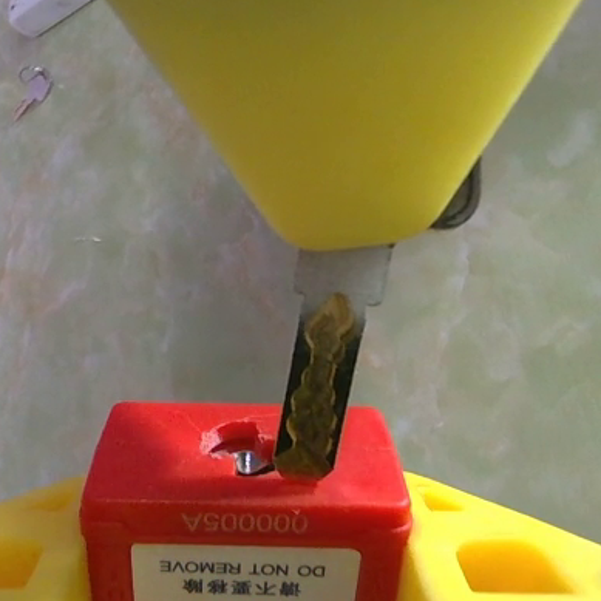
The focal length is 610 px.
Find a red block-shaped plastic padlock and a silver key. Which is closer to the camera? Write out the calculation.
Red block-shaped plastic padlock: pixel (210, 556), depth ≈ 7.0 cm
Silver key: pixel (36, 78), depth ≈ 50.3 cm
Depths: 7.0 < 50.3
Closer: red block-shaped plastic padlock
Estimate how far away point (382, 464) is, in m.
0.075
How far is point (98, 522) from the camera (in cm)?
6.9
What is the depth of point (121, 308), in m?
0.380
